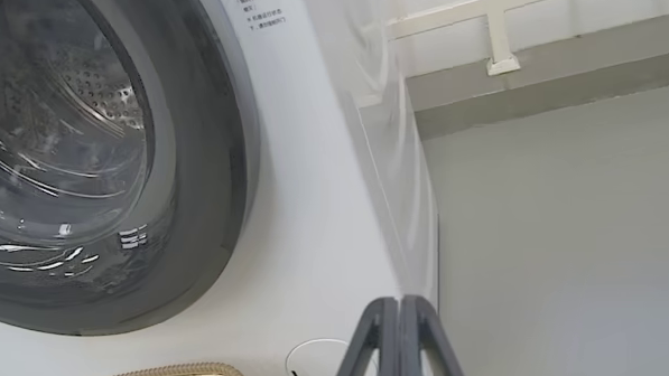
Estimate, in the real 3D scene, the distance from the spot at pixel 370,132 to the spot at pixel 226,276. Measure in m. 0.202 meters.
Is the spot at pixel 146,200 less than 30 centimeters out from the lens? No.
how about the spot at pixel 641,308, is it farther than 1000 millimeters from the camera No.
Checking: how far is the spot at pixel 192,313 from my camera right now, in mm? 583 millimeters.
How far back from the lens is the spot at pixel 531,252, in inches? 31.0 inches.
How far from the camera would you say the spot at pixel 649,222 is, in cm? 75.3 centimeters.
